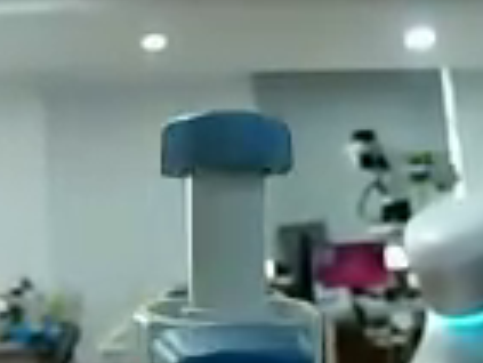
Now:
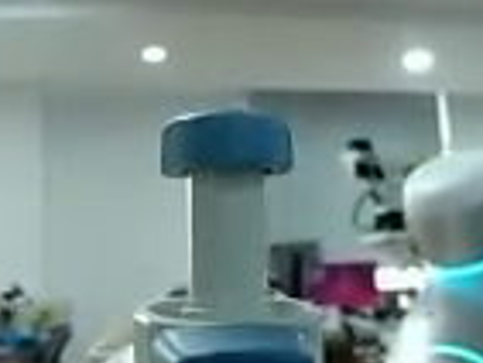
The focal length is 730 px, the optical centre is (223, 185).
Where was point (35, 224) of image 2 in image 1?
[42, 217]
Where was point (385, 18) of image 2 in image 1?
[384, 0]
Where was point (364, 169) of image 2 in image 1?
[369, 160]
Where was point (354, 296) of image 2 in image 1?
[364, 276]
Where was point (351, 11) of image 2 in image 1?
out of view
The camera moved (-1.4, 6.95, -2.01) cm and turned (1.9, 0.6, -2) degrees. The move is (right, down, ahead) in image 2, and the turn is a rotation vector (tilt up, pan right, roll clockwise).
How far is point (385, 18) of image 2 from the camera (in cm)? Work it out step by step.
Match in image 1: (384, 0)
Lens distortion: too large to triangulate
Depth by eye ≈ 421.8 cm
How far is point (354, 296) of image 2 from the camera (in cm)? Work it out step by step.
Match in image 1: (364, 276)
Lens distortion: small
Corrected for the turn = (364, 276) rotated by (-1.9, -0.6, 2) degrees = (353, 305)
Disparity in y = 305 - 296 = 9 px, too small to triangulate
Depth by eye ≈ 549.9 cm
